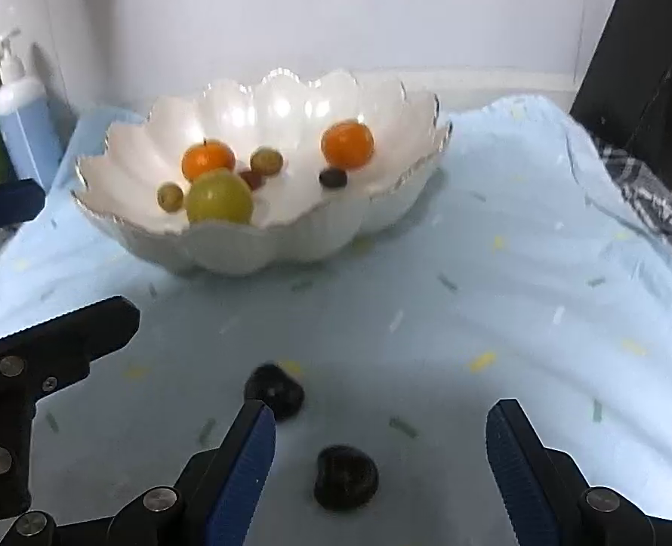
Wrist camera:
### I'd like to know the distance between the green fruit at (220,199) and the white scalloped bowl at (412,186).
0.127 m

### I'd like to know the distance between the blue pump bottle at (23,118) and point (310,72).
0.301 m

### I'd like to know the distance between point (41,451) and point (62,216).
0.260 m

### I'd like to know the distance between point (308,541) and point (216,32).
0.443 m

